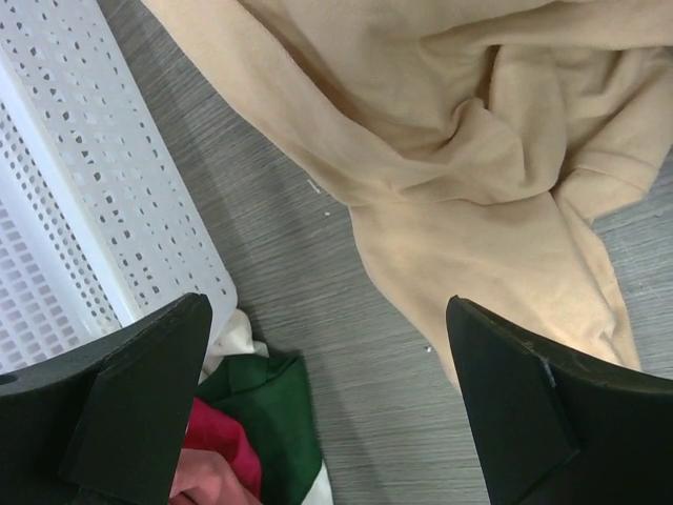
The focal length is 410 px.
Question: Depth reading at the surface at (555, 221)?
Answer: Close to 16.1 cm.

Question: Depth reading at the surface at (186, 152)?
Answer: Close to 27.3 cm.

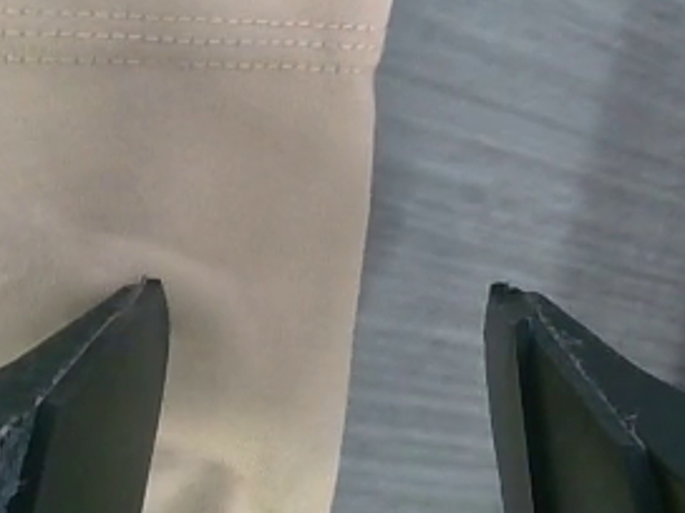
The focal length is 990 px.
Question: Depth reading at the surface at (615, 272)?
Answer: Close to 20.3 cm.

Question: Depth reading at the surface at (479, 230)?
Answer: Close to 18.4 cm.

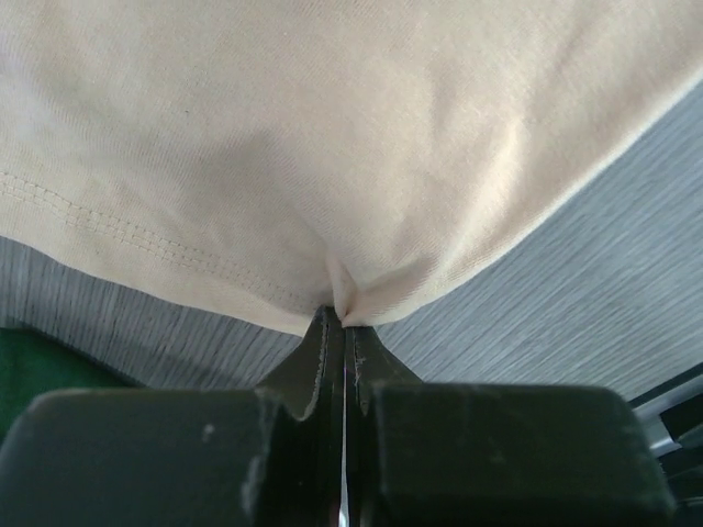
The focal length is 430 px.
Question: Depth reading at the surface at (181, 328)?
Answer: Close to 16.3 cm.

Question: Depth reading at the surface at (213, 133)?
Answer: Close to 10.8 cm.

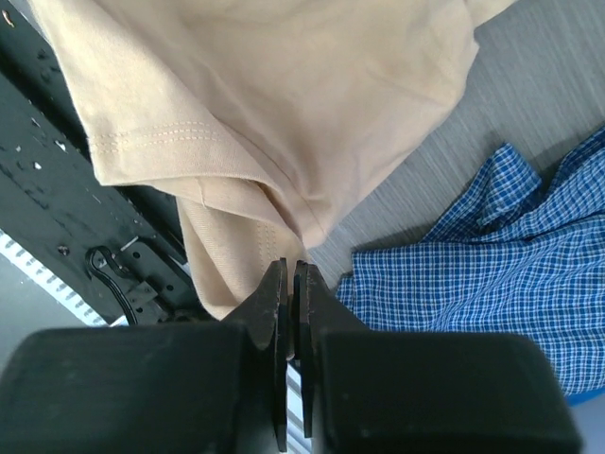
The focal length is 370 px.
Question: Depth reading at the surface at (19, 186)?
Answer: Close to 29.6 cm.

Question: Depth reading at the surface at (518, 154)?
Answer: Close to 25.8 cm.

